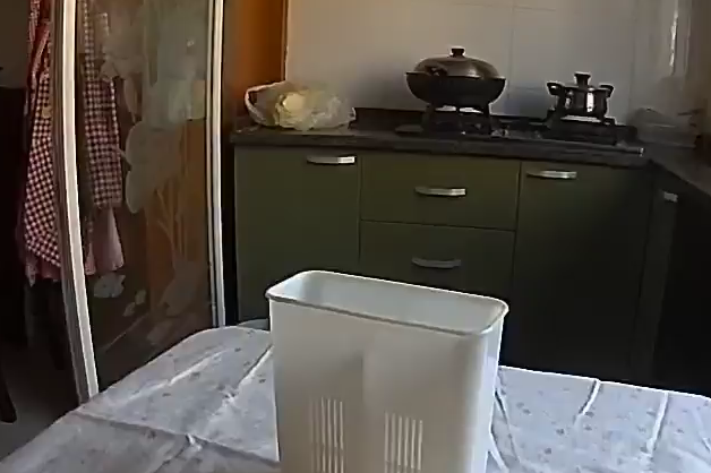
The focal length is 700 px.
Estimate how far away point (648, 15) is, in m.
2.333
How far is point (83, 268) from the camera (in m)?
1.300
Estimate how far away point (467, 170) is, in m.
2.028
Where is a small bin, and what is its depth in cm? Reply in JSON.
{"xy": [382, 369], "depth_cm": 41.1}
